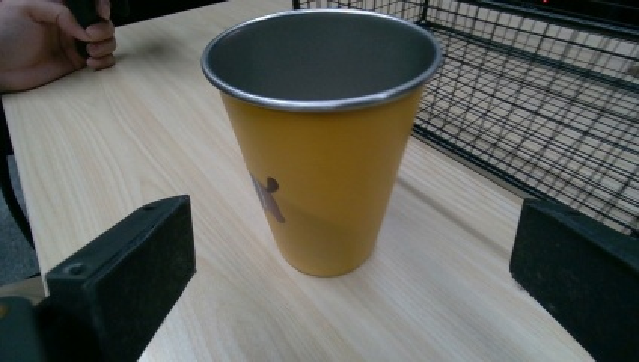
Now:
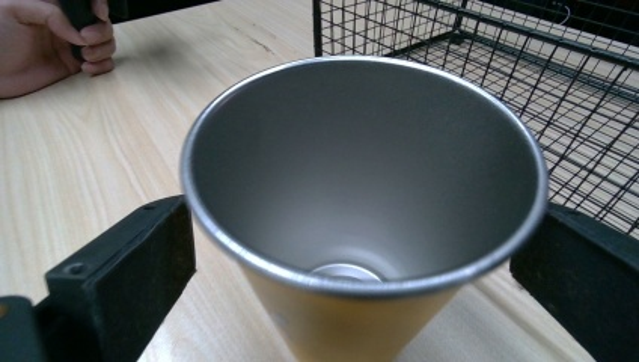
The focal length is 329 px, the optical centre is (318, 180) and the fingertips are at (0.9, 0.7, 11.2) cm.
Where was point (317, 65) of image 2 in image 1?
[295, 16]
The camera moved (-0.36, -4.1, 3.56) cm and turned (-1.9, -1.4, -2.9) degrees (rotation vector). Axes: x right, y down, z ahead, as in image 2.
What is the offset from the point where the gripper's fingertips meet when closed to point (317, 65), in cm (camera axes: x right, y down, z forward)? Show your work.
Match in image 1: (295, 16)
Lens distortion: small
Without the rotation = (295, 16) rotated by (1.9, 1.4, 2.9) degrees = (311, 2)
Shift in y = 2 - 65 = -63 px
Pixels from centre = 2 - 180 = -178 px
Depth = (focal length × move down - pixels from centre × move ahead) / shift = (329 × (-4.1) - (-178) × 3.56) / (-63) = (-1348.9 - (-633.68)) / (-63) = -715.22 / (-63) = 11.4 cm
Right of the camera = (x - centre x) × depth / focal length = (317 - 318) × 11.4 / 329 = 0.0 cm
Down from the camera = (y - centre y) × depth / focal length = (65 - 180) × 11.4 / 329 = -4.0 cm
From the fingertips = (right, down, depth) - fingertips = (0.0, -4.0, 11.4) - (0.9, 0.7, 11.2) = (-0.9, -4.7, 0.2) cm
Would the fingertips close on that exact spot? no
